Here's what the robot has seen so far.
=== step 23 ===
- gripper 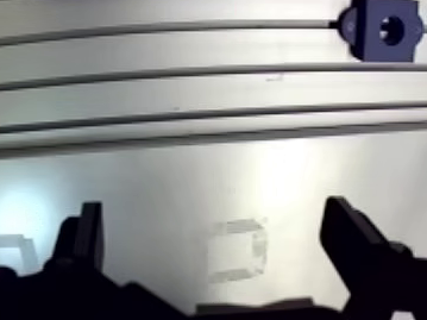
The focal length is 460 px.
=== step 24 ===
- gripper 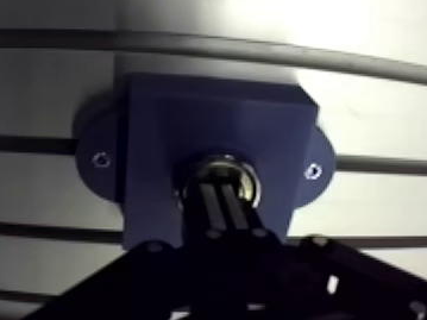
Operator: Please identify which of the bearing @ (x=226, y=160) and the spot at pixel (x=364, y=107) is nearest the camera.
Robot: The nearer one is the bearing @ (x=226, y=160).
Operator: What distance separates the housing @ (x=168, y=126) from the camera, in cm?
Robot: Its depth is about 17.3 cm.
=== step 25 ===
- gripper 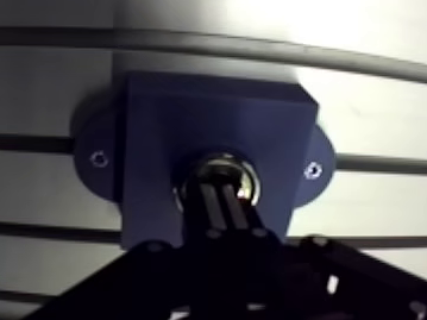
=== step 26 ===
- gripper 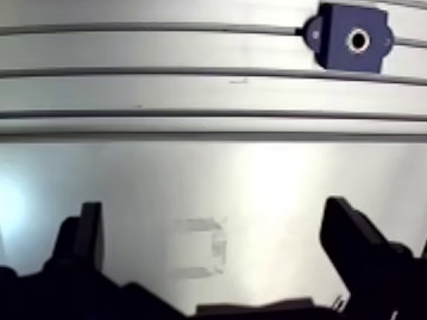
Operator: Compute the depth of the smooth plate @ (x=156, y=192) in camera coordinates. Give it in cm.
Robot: Somewhere near 55.2 cm.
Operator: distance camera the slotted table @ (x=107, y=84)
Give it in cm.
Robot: Its depth is about 49.5 cm.
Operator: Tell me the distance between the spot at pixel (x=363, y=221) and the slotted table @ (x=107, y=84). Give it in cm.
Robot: Close to 39.6 cm.
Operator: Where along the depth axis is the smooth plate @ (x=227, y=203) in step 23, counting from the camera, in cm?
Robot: Roughly 55.5 cm.
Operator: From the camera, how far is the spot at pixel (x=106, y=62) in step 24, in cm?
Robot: The depth is 18.2 cm.
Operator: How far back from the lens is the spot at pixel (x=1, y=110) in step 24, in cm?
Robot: About 18.5 cm from the camera.
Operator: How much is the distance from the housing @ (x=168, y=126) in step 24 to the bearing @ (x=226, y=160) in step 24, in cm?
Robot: Approximately 2.7 cm.
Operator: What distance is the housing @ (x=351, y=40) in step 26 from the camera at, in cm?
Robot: The depth is 49.3 cm.
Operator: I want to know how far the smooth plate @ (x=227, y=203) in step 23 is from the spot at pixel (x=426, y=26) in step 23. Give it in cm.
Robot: Somewhere around 34.2 cm.
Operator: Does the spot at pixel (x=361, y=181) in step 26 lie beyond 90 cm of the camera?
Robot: nope
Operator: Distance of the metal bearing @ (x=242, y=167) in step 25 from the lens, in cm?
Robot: 17.9 cm, roughly.
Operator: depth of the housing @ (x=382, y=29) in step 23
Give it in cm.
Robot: Around 50.8 cm.
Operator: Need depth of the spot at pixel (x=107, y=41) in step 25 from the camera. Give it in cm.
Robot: Roughly 18.2 cm.
